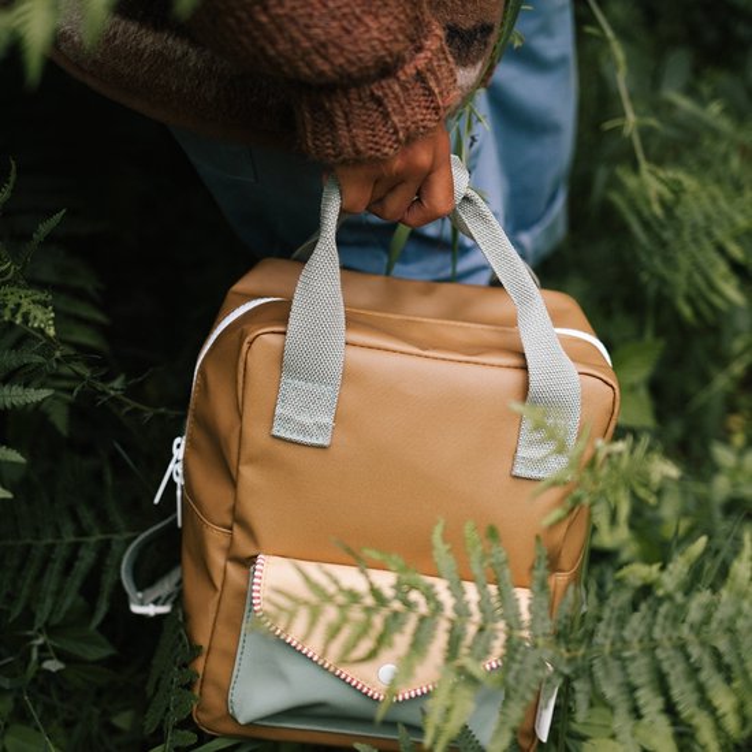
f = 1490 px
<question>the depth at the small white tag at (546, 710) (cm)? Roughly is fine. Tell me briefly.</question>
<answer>Close to 104 cm.</answer>
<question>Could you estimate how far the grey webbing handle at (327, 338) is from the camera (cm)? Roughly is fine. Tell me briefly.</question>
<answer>About 98 cm from the camera.</answer>
